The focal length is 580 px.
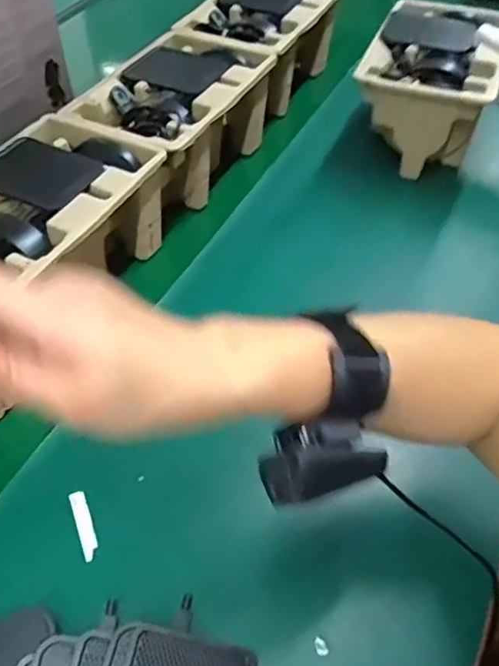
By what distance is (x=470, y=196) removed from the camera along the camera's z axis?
726 mm

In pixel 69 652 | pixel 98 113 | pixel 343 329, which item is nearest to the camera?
pixel 343 329

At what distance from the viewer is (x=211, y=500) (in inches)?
18.24

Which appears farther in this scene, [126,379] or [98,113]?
[98,113]

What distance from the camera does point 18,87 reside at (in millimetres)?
681

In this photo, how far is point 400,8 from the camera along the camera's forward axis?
2.527 feet

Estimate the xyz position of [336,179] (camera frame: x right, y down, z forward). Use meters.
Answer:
(0.101, -0.178, 0.704)

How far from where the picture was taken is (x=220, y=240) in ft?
2.308

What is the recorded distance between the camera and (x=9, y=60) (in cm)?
66.0

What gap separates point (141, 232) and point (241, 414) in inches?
15.00

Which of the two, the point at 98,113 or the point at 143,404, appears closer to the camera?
the point at 143,404

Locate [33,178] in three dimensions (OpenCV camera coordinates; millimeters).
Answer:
(-198, -140, 538)

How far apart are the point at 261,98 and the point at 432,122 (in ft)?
0.665

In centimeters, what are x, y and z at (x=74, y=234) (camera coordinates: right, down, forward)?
(-14.4, -8.0, 48.0)

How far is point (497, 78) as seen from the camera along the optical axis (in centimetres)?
65.0

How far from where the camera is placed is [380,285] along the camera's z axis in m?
0.747

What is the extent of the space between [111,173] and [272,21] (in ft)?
1.258

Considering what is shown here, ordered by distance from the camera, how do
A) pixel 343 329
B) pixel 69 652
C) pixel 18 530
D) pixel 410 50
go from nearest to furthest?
pixel 343 329 → pixel 69 652 → pixel 18 530 → pixel 410 50

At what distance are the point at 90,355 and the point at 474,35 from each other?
0.682 meters

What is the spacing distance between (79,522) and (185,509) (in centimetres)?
8.7

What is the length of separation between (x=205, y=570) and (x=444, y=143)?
51.8 cm

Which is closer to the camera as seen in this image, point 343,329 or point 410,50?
point 343,329

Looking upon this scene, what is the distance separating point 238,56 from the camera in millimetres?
713
